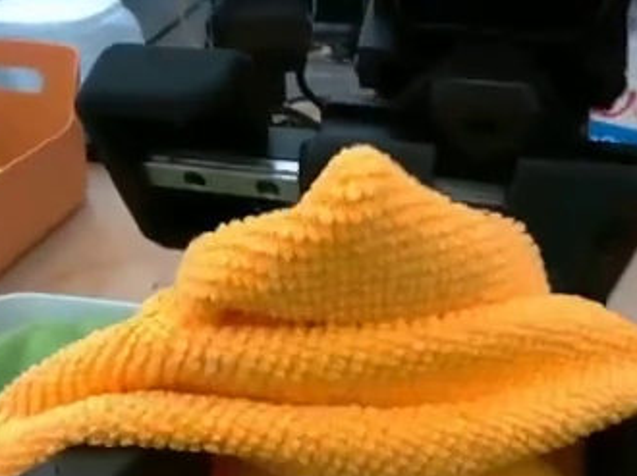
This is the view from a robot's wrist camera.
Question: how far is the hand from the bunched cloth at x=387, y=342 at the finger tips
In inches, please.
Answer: The fingertips are 1.3in from the bunched cloth at x=387, y=342.

